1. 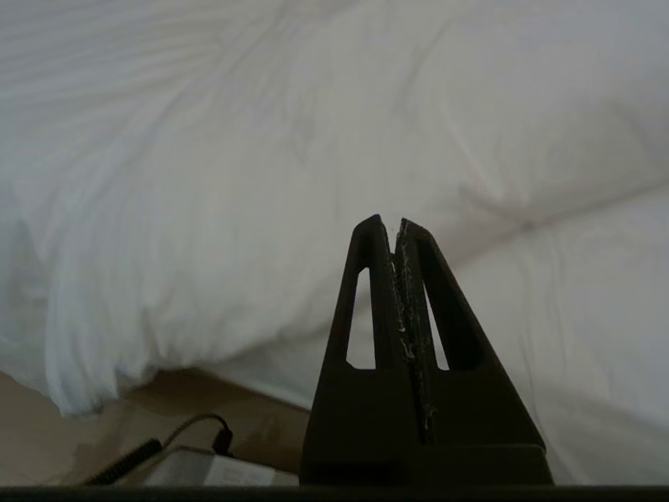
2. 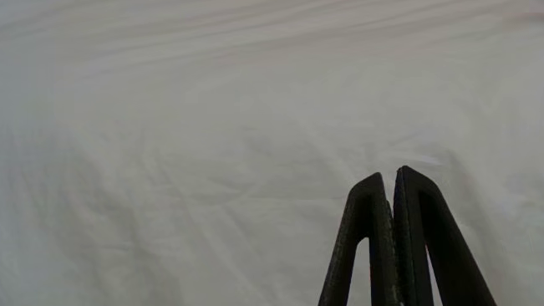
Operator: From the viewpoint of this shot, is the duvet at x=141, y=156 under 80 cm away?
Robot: Yes
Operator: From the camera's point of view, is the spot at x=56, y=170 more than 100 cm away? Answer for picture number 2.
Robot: No
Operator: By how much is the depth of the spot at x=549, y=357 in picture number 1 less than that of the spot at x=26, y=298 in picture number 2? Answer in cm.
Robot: 14.0 cm
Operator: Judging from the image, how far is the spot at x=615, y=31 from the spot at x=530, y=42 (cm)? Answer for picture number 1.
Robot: 6.8 cm
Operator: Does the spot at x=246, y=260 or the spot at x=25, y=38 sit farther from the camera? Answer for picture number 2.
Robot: The spot at x=25, y=38
